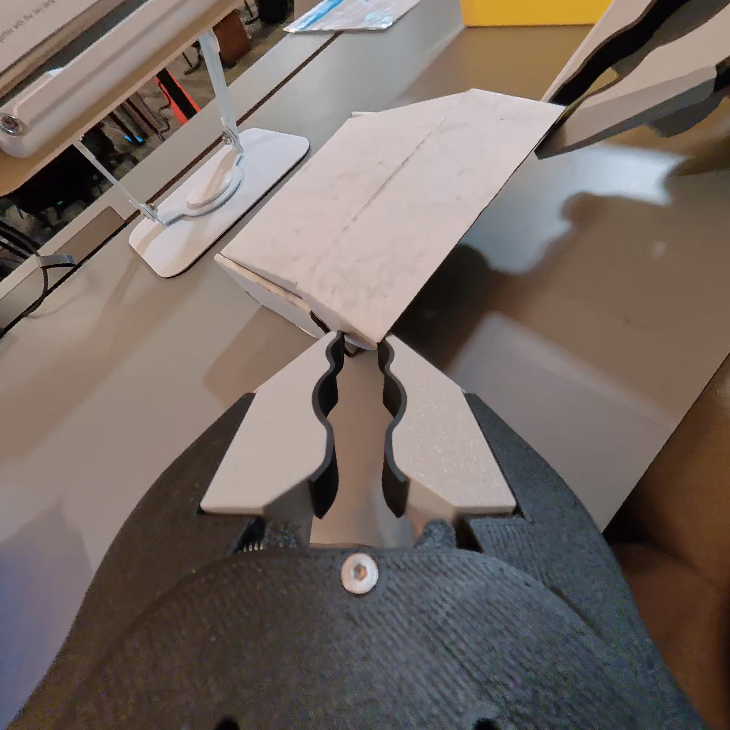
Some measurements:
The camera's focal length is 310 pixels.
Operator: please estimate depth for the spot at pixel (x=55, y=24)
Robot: It's about 7.6 in away.
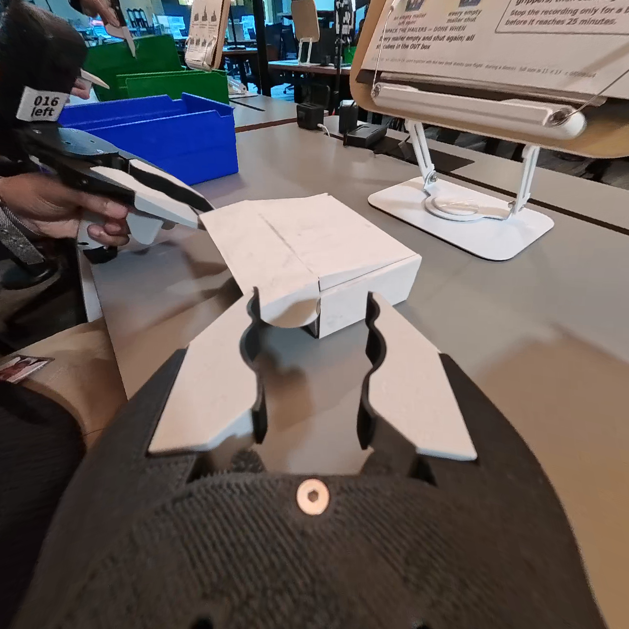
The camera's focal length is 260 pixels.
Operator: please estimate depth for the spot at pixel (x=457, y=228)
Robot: It's about 14.1 in away.
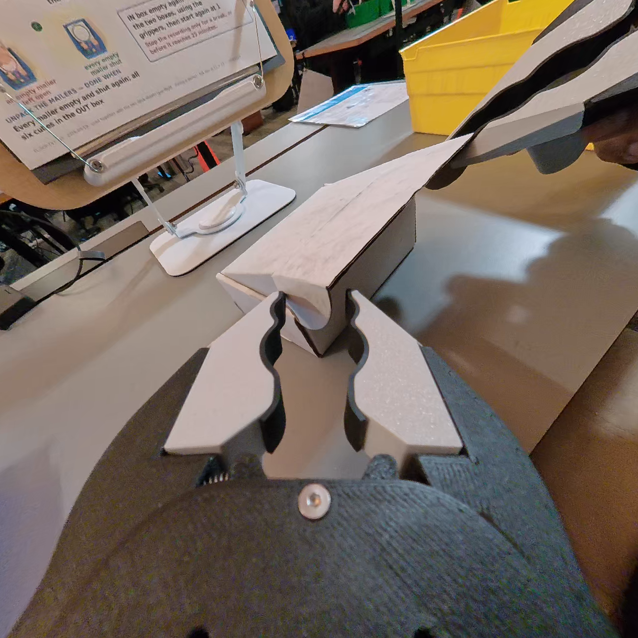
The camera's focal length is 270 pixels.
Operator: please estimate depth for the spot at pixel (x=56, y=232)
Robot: It's about 61.4 in away.
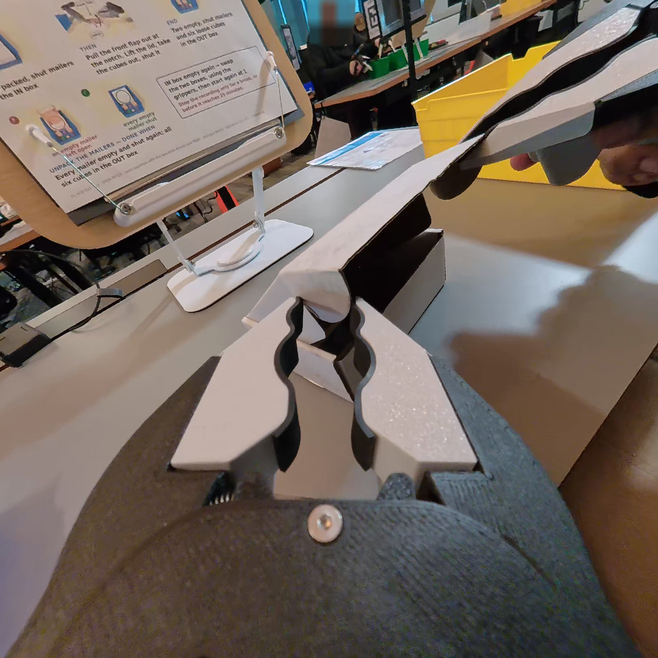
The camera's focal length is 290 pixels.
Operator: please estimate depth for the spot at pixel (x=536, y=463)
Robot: It's about 2.5 in away.
